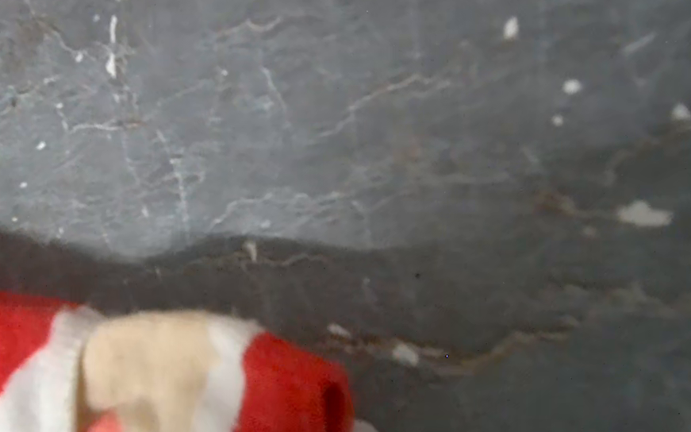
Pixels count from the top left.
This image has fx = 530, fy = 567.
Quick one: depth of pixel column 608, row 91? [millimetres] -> Depth: 82 millimetres.
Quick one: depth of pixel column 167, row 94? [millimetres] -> Depth: 96 millimetres.
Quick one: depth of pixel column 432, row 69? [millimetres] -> Depth: 87 millimetres.
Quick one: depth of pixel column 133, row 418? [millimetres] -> Depth: 82 millimetres.
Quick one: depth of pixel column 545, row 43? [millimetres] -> Depth: 83 millimetres.
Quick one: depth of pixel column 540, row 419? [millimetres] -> Depth: 90 millimetres.
